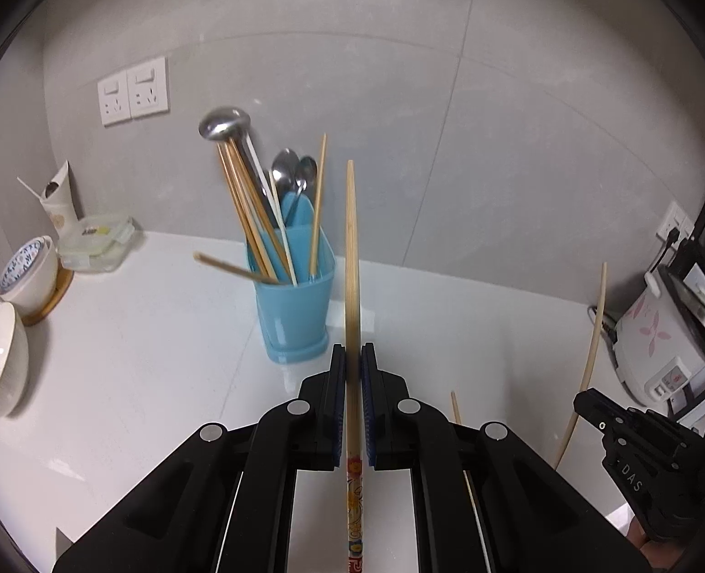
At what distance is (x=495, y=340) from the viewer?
38.1cm

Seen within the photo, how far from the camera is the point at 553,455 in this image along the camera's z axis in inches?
9.95

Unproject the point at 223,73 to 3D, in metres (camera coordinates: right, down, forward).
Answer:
(-0.165, -0.274, 0.253)

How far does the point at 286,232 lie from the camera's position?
11.60 inches

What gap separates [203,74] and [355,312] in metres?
0.372

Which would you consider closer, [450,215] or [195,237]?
[450,215]

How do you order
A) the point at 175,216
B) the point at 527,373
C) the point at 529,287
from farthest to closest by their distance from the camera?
the point at 529,287
the point at 175,216
the point at 527,373

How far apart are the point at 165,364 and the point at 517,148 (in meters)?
0.533

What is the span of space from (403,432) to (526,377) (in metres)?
0.369

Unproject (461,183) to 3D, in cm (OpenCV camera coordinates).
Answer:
(14.9, -14.1, 34.3)

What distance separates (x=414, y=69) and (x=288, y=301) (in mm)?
292

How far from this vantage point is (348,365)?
124 mm

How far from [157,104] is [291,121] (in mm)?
217

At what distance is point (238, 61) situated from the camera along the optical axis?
24.4 centimetres

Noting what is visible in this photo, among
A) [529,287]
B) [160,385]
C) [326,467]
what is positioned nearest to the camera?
[326,467]

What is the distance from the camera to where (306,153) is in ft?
1.107

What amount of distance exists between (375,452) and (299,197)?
0.321m

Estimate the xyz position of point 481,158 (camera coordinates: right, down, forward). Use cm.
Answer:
(16.9, -16.8, 31.3)

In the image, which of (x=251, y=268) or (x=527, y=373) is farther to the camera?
(x=527, y=373)

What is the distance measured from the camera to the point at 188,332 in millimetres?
325

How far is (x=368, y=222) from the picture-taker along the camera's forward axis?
407 millimetres

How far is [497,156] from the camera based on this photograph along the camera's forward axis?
12.02 inches
